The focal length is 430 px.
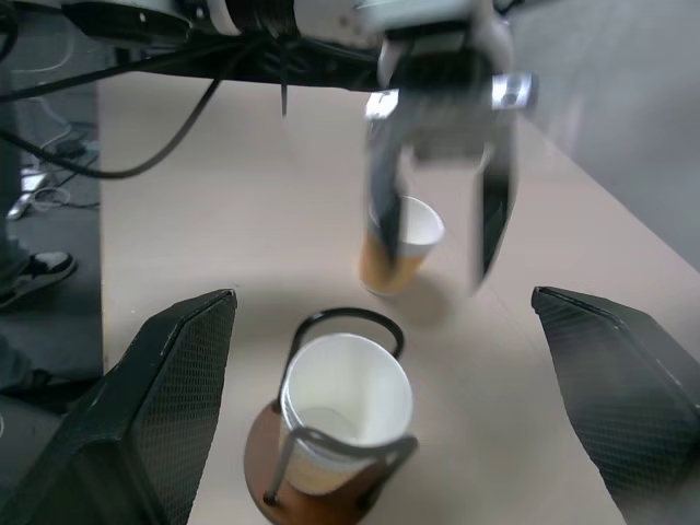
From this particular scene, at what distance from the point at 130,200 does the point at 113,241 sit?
6.0cm

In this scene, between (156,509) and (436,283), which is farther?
(436,283)

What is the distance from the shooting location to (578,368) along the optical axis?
0.084 meters

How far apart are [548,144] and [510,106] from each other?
2.477ft

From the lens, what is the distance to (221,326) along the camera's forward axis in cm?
9.4

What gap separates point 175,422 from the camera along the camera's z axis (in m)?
0.069

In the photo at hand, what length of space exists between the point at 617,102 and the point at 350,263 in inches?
29.62

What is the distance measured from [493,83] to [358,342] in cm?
15.2

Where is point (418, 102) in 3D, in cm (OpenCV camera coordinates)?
(3.4, -7.4, 19.9)

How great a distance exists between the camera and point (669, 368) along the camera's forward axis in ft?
0.213

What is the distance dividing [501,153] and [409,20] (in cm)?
7.5

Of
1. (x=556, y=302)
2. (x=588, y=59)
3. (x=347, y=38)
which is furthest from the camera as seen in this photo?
(x=588, y=59)

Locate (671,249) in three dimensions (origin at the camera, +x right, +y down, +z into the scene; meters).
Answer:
(0.529, -0.020, 0.690)

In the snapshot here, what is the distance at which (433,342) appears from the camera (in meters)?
0.416

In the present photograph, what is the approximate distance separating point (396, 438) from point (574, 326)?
0.164 m

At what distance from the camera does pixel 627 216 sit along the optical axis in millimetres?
737

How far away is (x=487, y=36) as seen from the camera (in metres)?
0.192

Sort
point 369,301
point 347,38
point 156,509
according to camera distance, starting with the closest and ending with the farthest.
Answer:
1. point 156,509
2. point 347,38
3. point 369,301

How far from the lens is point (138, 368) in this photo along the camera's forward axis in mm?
66

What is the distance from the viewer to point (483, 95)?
193mm

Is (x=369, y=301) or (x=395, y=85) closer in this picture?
(x=395, y=85)

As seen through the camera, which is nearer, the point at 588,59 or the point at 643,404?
the point at 643,404

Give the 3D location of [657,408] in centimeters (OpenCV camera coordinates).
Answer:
(4.7, 2.2, 6.4)
